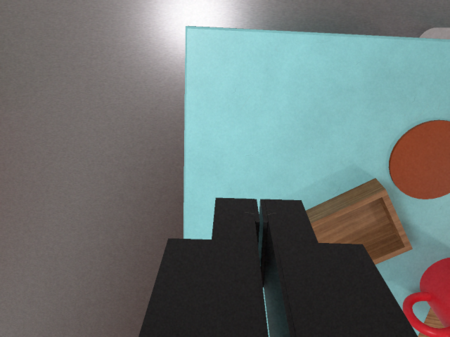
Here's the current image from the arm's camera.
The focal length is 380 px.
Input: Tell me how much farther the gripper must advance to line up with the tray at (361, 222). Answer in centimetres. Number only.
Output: 26.1
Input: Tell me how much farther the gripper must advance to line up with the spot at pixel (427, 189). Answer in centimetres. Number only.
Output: 25.9
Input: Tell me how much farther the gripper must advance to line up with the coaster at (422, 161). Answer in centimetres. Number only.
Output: 25.8
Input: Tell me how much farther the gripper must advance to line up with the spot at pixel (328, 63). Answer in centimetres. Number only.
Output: 26.3
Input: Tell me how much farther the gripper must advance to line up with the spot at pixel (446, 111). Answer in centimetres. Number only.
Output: 26.2
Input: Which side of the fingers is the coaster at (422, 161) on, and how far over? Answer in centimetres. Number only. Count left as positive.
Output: -18.8
